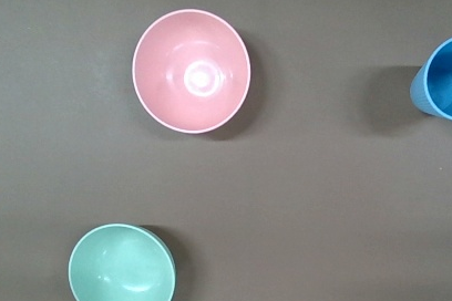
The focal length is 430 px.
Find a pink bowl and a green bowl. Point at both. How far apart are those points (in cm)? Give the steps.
Pink bowl: pixel (191, 60), depth ≈ 52.0 cm
Green bowl: pixel (121, 266), depth ≈ 57.8 cm
Offset in the image plane ≈ 27.8 cm
Depth offset = 57.8 - 52.0 = 5.8 cm
Straight-line distance = sqrt(offset in the image plane^2 + depth offset^2) = sqrt(27.8^2 + 5.8^2) = 28.4 cm
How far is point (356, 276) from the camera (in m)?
0.564
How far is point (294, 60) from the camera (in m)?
0.524
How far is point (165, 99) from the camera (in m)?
0.518
